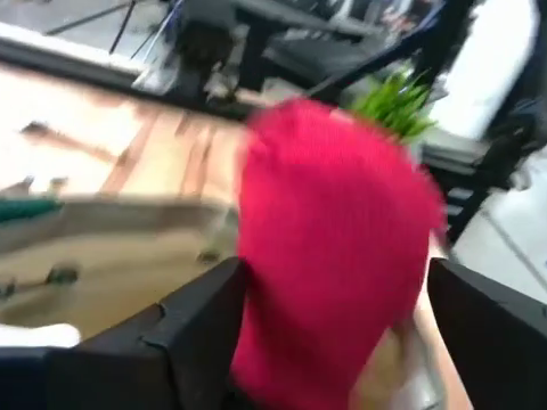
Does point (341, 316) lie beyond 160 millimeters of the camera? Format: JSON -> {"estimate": false}
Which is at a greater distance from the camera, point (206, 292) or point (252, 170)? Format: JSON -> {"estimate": "point (252, 170)"}
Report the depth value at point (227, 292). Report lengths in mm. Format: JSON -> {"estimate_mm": 88}
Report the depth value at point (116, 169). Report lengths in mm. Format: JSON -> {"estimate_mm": 420}
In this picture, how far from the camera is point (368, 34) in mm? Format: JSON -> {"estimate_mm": 1221}
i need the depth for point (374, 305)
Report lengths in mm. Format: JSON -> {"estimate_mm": 102}
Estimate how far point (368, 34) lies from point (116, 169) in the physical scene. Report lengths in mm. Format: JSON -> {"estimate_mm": 1081}
